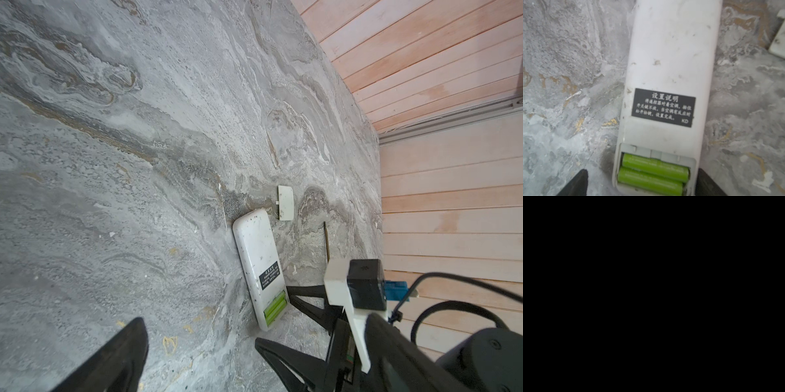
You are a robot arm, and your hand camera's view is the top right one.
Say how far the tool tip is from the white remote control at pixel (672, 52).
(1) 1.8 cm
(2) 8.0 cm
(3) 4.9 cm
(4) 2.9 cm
2

